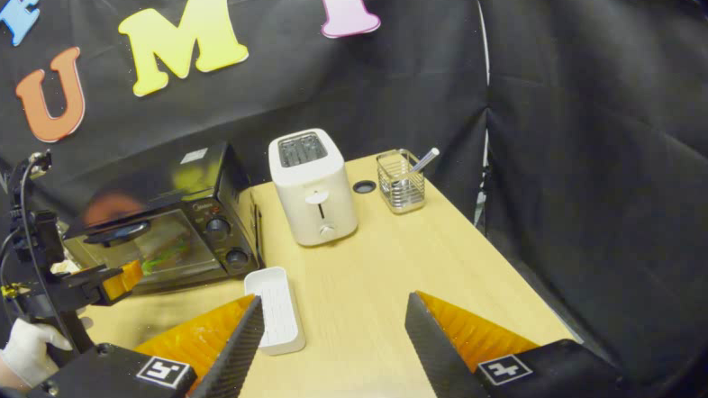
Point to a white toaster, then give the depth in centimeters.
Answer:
(313, 187), 45.9 centimeters

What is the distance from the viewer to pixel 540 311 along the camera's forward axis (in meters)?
0.324

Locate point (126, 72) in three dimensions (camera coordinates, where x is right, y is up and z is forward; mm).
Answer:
(-648, 415, 550)

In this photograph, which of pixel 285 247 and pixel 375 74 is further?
pixel 375 74

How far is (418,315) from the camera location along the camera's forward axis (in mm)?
123

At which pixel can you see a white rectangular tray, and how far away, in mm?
(277,298), 416 mm

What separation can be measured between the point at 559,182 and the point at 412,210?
1.766ft

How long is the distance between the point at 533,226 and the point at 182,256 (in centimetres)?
105.3

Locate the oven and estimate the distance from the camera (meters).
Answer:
[158,230], 0.370 meters

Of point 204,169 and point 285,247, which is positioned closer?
point 204,169

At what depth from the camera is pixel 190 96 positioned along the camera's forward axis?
66.1 centimetres

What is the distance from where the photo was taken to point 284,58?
678 millimetres

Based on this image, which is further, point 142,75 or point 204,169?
point 142,75

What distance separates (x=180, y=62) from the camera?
23.88 inches

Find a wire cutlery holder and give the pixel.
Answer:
(402, 181)

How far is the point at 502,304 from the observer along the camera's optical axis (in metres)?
0.356

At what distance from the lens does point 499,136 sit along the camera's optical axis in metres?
0.914

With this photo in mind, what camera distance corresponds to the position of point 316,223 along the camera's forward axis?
0.498m

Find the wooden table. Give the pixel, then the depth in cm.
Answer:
(392, 279), 43.9 cm

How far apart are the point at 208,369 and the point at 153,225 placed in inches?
15.30

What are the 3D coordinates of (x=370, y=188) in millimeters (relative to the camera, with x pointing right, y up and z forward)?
(39, 27, 661)

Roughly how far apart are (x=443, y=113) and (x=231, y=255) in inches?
31.35
